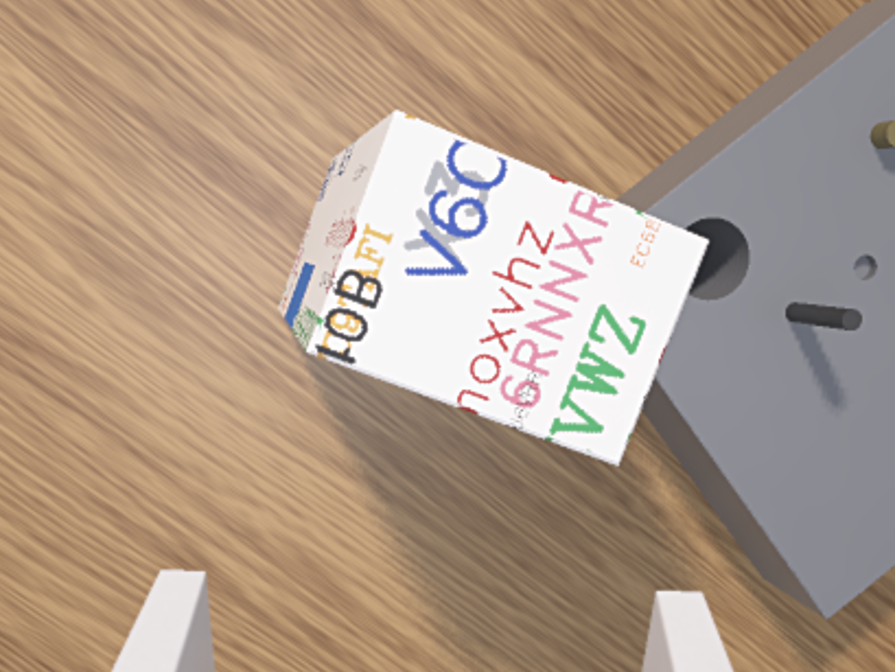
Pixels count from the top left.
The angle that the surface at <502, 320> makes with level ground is 0°.
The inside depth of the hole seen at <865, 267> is 0.4 centimeters.
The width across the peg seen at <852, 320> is 0.6 centimeters.
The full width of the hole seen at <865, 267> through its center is 0.7 centimeters.
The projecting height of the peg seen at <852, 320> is 3.0 centimeters.
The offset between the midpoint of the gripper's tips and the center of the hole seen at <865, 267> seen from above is 16.0 centimeters.
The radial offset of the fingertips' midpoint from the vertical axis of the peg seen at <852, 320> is 13.7 centimeters.
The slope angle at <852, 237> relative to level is 0°.
